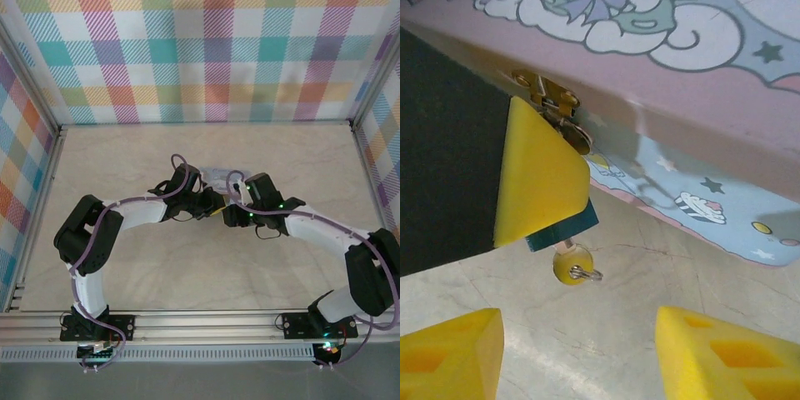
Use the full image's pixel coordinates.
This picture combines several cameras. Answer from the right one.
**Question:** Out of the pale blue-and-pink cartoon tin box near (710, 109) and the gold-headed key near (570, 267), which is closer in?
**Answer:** pale blue-and-pink cartoon tin box

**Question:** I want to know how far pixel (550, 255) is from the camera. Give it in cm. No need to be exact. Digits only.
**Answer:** 19

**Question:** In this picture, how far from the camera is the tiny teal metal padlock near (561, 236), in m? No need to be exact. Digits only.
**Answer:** 0.10

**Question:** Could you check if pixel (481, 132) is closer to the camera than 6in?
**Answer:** yes

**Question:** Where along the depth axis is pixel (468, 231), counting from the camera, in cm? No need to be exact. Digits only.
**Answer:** 7

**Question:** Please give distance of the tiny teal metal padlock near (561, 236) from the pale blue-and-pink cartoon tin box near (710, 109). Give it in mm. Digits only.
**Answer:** 58

